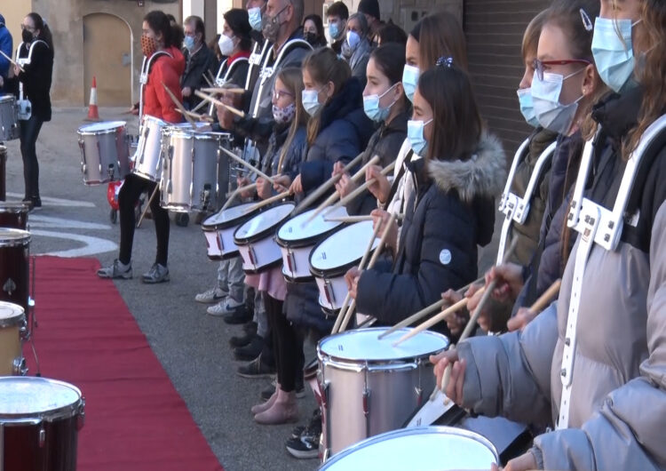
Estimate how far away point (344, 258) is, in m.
8.70
